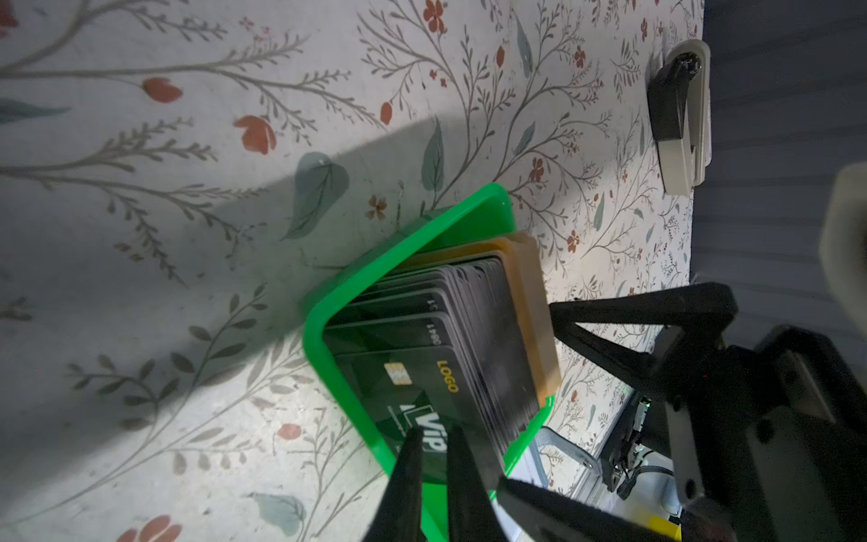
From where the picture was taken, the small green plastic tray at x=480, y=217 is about 12.9 cm away.
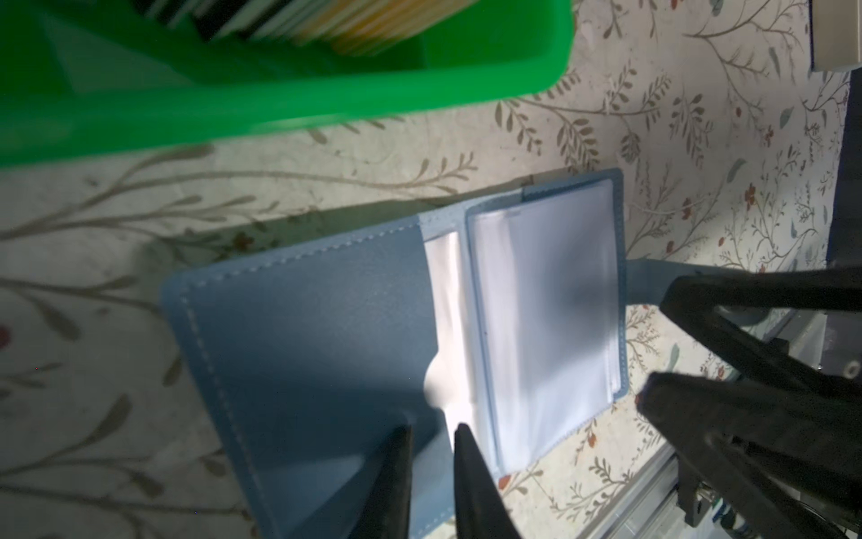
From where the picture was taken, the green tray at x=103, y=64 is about 5.6 cm away.
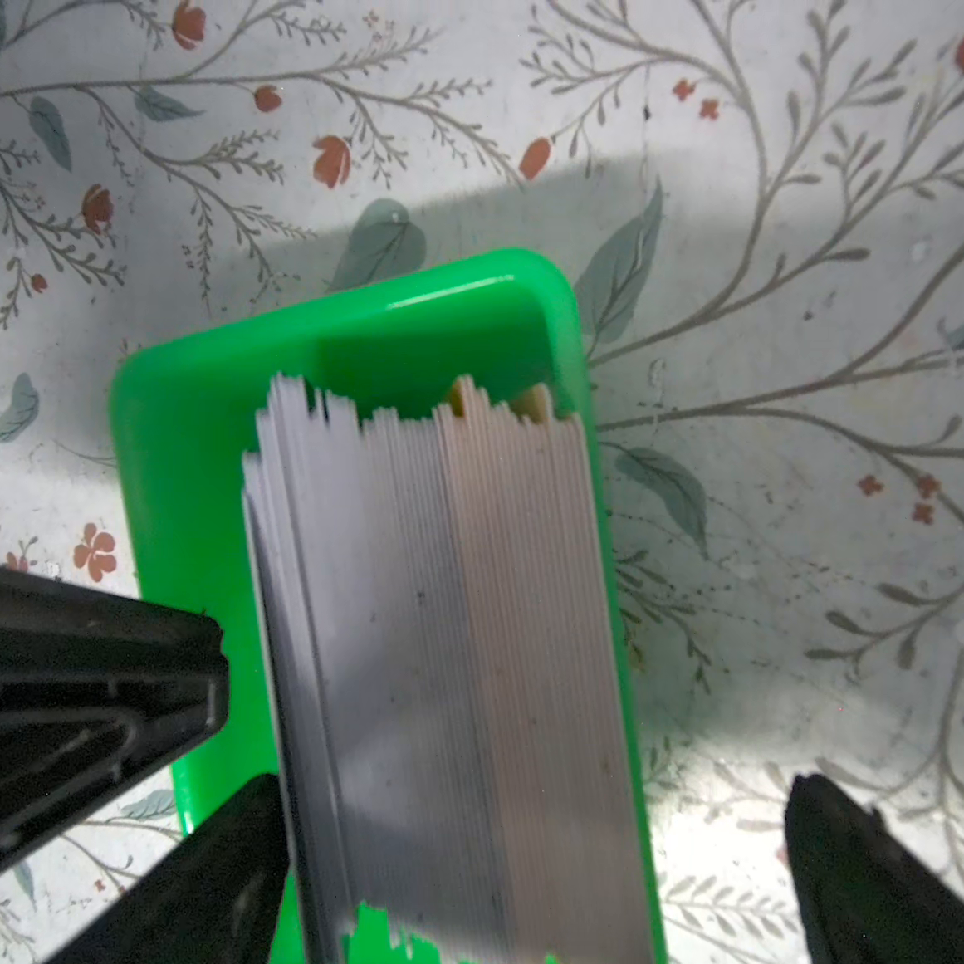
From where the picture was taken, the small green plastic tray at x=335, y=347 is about 10.2 cm away.
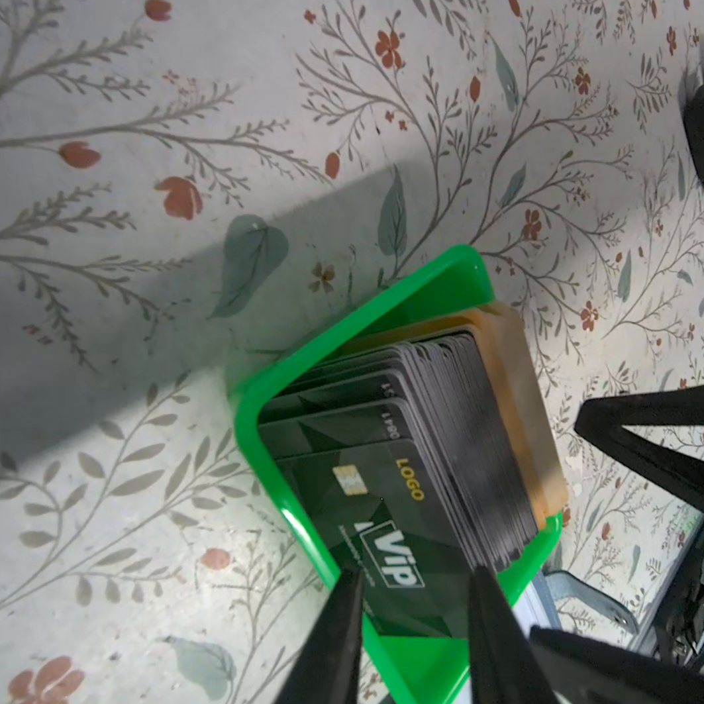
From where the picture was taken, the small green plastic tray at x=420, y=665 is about 16.4 cm away.
